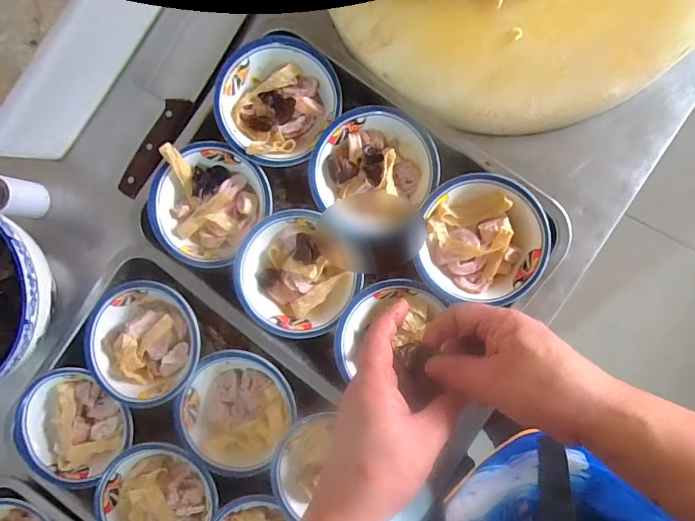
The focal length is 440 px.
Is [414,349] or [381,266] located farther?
[381,266]

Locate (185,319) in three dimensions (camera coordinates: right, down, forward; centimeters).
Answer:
(-16.9, 6.2, 47.6)

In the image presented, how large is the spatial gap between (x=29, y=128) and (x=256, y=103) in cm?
24.2

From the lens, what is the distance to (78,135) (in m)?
0.547

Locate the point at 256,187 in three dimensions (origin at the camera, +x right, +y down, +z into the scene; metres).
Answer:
(-0.098, -0.079, 0.486)

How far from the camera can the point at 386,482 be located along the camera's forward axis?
0.925ft

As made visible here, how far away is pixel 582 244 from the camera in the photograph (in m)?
0.453

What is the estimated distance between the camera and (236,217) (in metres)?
0.489

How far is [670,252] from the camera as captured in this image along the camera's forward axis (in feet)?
3.562

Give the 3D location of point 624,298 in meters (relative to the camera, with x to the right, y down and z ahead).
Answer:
(0.727, 0.100, 1.124)

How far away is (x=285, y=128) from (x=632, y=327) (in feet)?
3.558

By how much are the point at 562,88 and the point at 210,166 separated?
361 millimetres

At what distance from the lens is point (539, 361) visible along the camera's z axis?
28.2 centimetres

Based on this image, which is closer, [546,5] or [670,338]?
[546,5]

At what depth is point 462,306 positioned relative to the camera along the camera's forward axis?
1.124 ft

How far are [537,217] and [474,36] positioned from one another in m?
0.181

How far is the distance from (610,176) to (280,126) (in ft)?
1.152

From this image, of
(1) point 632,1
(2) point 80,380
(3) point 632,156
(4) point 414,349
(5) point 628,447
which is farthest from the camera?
(2) point 80,380

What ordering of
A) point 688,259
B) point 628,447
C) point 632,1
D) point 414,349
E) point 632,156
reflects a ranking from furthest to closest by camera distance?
point 688,259 > point 632,156 > point 632,1 > point 414,349 > point 628,447

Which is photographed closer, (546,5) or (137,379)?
(546,5)

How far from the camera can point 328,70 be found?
0.456 meters

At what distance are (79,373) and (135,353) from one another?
7.1 centimetres

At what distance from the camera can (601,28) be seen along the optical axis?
15.31 inches
